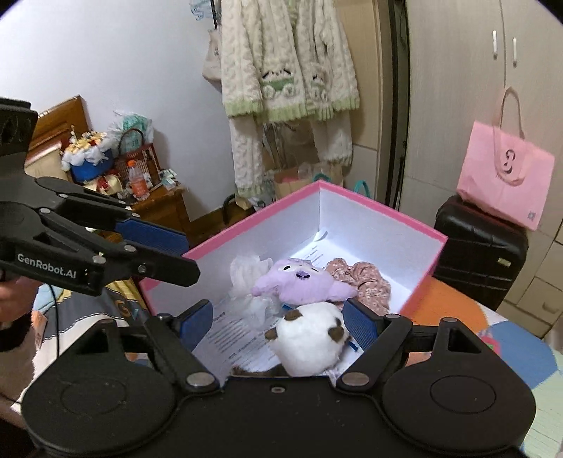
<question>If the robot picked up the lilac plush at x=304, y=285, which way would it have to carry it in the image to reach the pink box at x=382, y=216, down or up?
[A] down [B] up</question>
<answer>B</answer>
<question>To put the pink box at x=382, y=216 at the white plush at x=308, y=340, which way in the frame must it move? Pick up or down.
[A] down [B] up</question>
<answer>A</answer>
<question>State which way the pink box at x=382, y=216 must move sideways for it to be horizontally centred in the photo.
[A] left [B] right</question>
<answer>A</answer>
